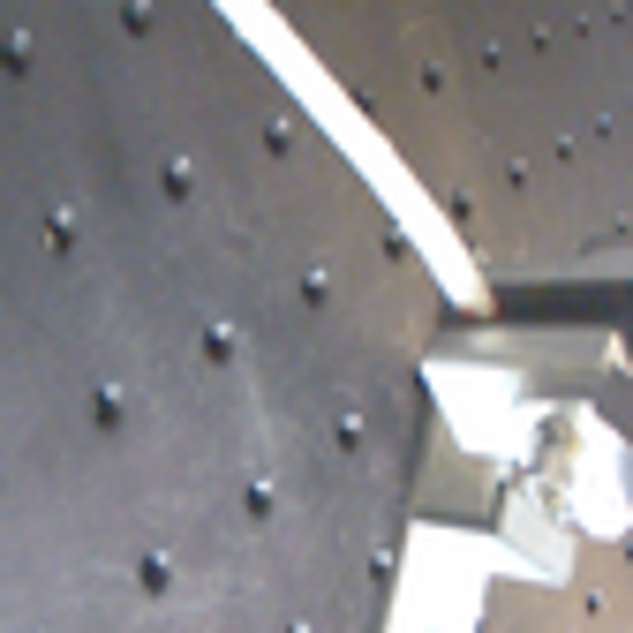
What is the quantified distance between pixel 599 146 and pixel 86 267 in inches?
6.56

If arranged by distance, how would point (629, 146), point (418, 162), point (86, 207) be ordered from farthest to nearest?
point (629, 146) > point (418, 162) > point (86, 207)

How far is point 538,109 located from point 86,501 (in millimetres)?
150

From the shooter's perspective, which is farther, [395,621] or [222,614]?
[395,621]

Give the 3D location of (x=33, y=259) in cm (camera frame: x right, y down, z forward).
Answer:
(-4.8, -0.7, 12.8)

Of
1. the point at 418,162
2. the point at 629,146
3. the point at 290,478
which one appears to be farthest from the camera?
the point at 629,146

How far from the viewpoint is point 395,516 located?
175 millimetres

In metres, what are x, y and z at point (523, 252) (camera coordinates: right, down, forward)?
(0.056, -0.013, 0.209)

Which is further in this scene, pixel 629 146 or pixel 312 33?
pixel 629 146

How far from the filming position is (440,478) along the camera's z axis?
0.174 metres

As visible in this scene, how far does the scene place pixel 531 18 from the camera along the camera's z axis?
0.217 metres

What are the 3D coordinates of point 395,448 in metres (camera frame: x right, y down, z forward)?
(0.018, 0.022, 0.176)

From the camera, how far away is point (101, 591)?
0.132 m

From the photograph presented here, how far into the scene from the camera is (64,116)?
0.435ft

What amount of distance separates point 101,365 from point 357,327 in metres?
0.059

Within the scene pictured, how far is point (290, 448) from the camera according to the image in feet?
0.520

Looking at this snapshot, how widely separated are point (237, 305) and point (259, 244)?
0.011 metres

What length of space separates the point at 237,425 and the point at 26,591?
0.047 m

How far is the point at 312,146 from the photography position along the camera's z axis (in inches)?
6.53

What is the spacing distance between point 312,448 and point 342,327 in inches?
0.81

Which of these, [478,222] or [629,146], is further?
[629,146]

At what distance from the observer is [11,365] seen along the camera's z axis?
125mm

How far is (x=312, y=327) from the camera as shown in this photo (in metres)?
0.164
